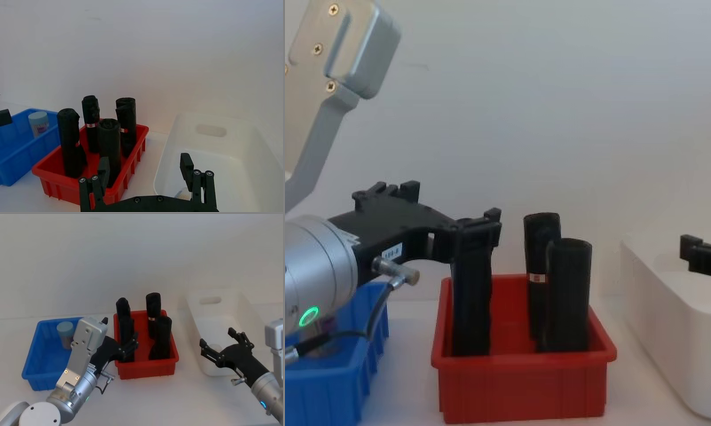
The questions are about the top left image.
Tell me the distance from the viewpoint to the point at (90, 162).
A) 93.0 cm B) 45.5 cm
B) 45.5 cm

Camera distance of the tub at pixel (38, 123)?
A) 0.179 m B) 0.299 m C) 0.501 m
C) 0.501 m

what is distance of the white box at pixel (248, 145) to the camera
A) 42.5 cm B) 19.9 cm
A) 42.5 cm

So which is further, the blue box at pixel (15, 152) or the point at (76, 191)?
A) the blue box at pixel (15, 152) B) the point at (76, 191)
A) the blue box at pixel (15, 152)

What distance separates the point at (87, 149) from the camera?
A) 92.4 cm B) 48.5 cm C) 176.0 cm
B) 48.5 cm

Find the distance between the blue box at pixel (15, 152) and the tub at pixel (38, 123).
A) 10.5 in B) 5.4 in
B) 5.4 in

